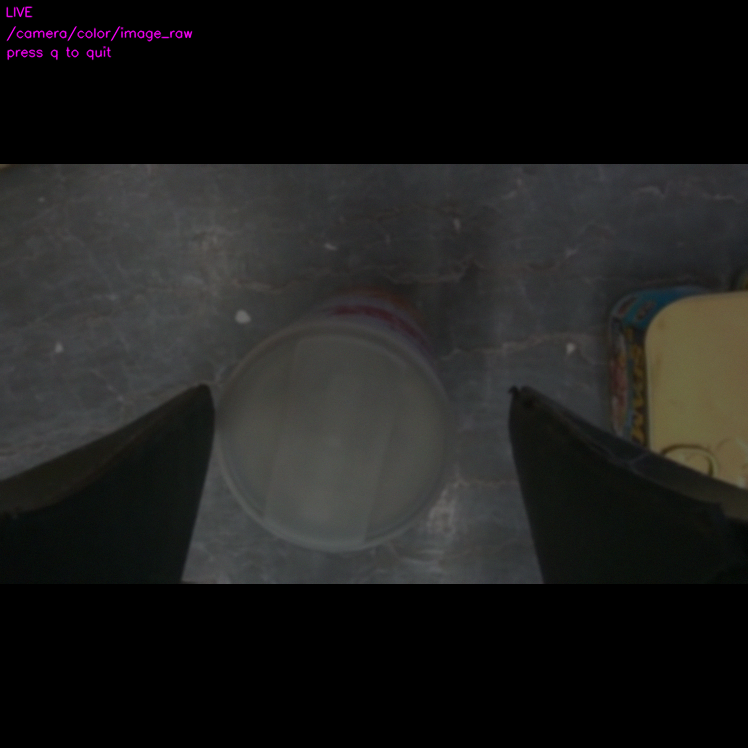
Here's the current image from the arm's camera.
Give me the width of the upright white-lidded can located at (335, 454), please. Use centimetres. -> 6.5
